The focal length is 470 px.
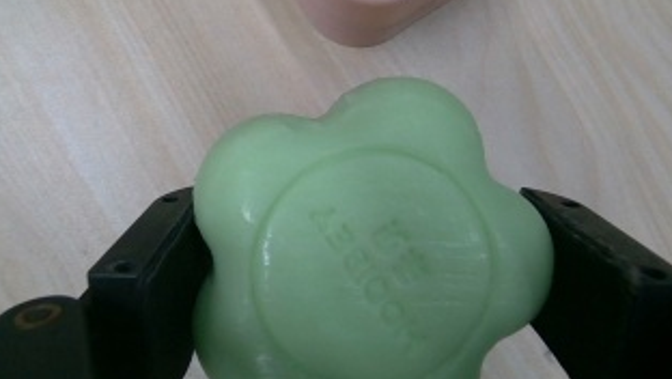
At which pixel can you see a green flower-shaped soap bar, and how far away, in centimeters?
[373,255], 6.9 centimeters

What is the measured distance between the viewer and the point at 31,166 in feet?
0.487

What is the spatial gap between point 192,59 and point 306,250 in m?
0.111

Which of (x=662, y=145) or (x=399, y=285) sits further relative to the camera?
(x=662, y=145)

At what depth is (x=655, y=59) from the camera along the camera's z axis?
6.89 inches

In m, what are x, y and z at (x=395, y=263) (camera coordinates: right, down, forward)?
(0.009, 0.011, 0.069)

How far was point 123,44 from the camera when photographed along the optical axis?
0.501 feet

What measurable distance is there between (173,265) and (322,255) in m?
0.024

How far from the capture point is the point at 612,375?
7.1cm

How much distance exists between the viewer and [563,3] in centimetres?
17.1

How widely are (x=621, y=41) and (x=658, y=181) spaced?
53 millimetres

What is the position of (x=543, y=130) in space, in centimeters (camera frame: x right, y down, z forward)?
(7.4, -2.1, 17.0)

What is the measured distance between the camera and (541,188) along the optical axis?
0.170 metres

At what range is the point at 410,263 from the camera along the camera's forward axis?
0.226 feet

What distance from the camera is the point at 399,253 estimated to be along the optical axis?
0.226 ft

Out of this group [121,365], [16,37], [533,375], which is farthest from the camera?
[533,375]

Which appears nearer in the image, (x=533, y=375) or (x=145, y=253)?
(x=145, y=253)

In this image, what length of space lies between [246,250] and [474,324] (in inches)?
1.41
